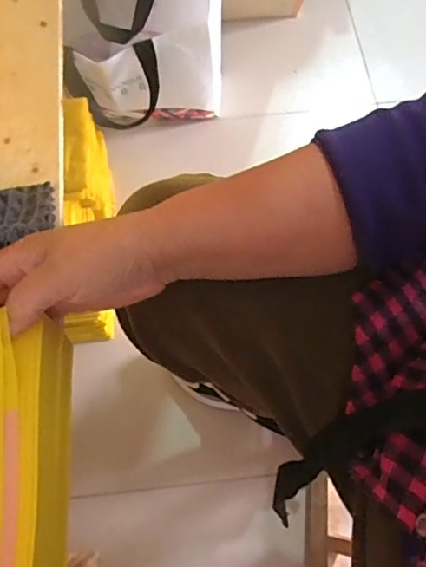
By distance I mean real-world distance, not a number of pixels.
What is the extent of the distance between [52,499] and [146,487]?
44.5cm

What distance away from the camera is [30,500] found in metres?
0.27

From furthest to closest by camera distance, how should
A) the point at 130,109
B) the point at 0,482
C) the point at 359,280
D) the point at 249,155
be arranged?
the point at 249,155 → the point at 130,109 → the point at 359,280 → the point at 0,482

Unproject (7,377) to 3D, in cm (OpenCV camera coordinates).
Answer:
(-11.5, 5.2, 28.2)

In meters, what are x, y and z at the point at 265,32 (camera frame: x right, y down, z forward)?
(0.102, -0.494, 0.970)

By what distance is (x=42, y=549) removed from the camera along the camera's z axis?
291 mm

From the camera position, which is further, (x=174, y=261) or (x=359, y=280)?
(x=359, y=280)

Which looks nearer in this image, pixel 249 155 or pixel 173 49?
pixel 173 49

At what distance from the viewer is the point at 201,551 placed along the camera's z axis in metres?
0.71

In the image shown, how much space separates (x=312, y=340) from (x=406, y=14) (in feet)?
3.76

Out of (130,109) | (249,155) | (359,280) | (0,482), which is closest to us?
(0,482)

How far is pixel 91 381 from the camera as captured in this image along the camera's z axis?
28.83 inches

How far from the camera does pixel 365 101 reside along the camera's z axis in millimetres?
988

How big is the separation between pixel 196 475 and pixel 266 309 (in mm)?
457

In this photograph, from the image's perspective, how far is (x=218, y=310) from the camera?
1.164 ft

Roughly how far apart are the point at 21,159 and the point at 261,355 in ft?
0.84

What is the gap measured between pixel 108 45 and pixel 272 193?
73.9cm

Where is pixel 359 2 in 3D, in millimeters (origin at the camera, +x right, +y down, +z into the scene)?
(333, -641, 1126)

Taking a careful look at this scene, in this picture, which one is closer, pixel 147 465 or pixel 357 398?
pixel 357 398

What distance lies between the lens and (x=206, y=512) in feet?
2.36

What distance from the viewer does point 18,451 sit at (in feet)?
0.90

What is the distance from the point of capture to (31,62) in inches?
17.61

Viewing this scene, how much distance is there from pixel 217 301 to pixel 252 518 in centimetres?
48.0
